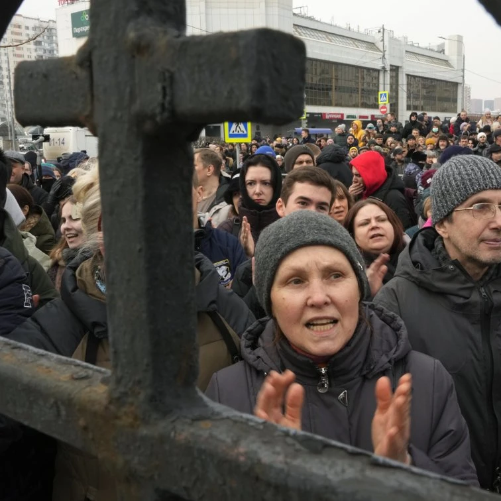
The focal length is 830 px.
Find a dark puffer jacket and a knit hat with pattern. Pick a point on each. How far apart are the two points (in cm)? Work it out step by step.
Dark puffer jacket: pixel (359, 391), depth ≈ 146.6 cm
Knit hat with pattern: pixel (465, 183), depth ≈ 195.9 cm
Offset in the image plane ≈ 49.7 cm
Depth offset = 195.9 - 146.6 = 49.3 cm
Distance = sqrt(offset in the image plane^2 + depth offset^2) = sqrt(49.7^2 + 49.3^2) = 70.0 cm
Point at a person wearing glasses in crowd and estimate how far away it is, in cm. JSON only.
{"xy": [480, 318], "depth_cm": 180.6}
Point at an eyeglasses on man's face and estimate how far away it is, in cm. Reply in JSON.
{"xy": [492, 209], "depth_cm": 194.2}
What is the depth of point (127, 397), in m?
0.839
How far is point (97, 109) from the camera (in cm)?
82.7
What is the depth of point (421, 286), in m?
1.878
